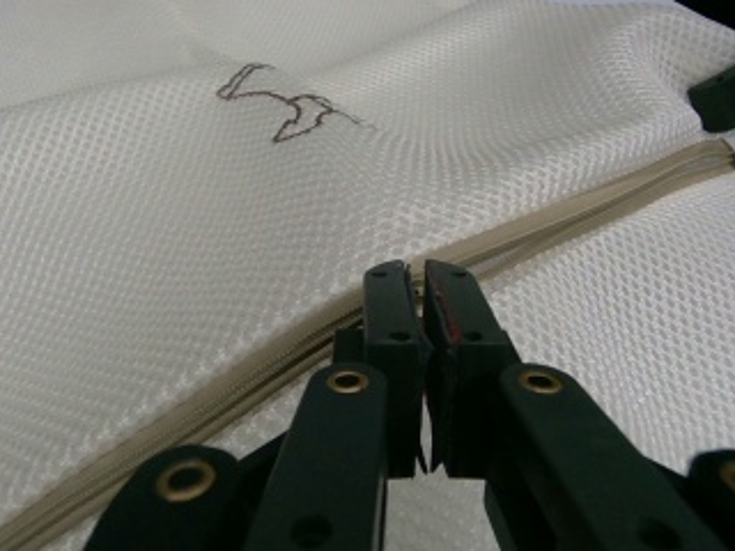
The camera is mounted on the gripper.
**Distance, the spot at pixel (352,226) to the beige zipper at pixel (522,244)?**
5.7 centimetres

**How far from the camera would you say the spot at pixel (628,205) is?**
18.1 centimetres

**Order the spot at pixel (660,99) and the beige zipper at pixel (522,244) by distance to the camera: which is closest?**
the beige zipper at pixel (522,244)

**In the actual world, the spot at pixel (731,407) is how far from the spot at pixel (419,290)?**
11.0 centimetres

